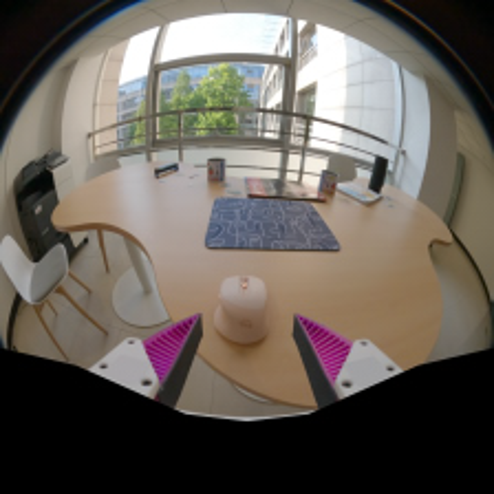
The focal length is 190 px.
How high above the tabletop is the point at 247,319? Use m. about 0.033 metres
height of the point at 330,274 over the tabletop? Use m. about 0.000 metres
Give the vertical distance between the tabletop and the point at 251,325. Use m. about 0.027 metres
